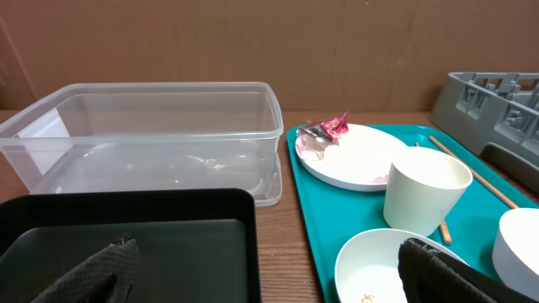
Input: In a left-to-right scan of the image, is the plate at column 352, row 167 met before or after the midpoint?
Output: after
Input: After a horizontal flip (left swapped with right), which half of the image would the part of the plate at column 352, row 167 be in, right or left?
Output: left
